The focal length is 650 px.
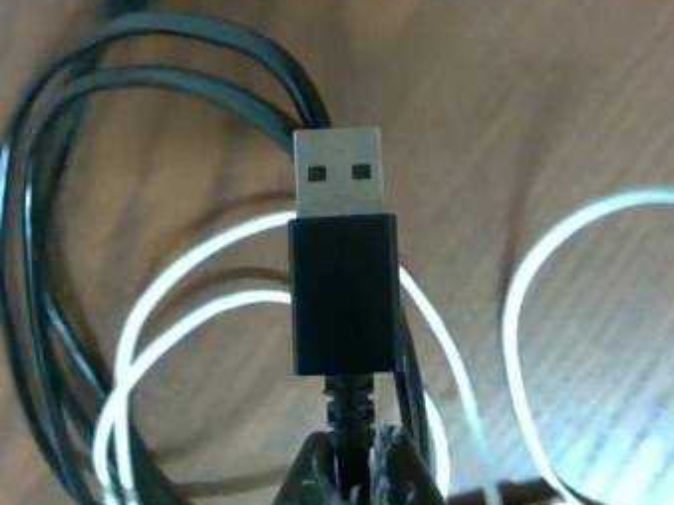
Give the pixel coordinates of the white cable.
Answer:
(669, 227)

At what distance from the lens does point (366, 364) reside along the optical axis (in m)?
0.09

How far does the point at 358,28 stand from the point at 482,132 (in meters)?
0.05

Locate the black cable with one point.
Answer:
[344, 289]

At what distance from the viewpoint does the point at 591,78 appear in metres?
0.18

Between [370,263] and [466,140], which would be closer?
[370,263]

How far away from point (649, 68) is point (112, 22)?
0.508ft

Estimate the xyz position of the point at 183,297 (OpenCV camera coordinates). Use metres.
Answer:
(-0.047, 0.014, 0.200)

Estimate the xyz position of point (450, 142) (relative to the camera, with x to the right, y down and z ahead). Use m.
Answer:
(0.033, -0.032, 0.186)

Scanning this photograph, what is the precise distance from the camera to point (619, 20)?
177mm

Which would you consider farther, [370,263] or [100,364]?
[100,364]

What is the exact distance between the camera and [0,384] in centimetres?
21.2

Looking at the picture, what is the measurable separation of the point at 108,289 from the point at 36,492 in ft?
0.24

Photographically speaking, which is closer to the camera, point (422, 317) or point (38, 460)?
point (422, 317)

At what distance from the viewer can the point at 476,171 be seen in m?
0.18

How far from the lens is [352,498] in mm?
76

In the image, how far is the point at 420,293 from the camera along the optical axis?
7.47 inches

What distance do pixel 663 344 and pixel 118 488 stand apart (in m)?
0.17

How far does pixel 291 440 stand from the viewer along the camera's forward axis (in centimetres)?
19.9
